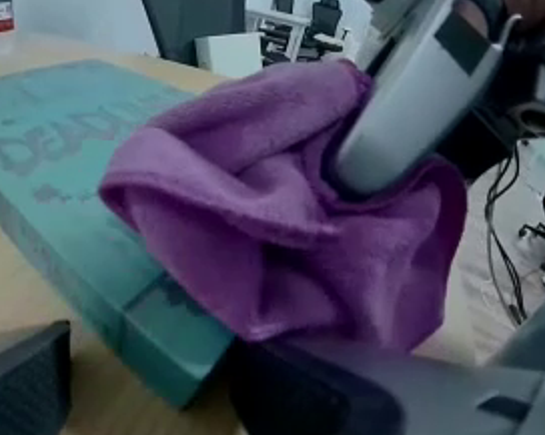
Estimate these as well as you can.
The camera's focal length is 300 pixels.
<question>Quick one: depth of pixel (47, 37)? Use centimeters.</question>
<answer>38.9 cm</answer>
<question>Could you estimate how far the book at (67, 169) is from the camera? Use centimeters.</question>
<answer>11.4 cm</answer>
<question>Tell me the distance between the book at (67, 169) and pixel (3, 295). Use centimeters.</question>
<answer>6.5 cm</answer>
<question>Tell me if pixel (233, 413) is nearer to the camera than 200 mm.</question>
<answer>Yes</answer>
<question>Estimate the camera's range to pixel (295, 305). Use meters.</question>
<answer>0.099 m</answer>
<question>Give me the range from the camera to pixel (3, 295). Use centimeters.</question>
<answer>9.0 cm</answer>
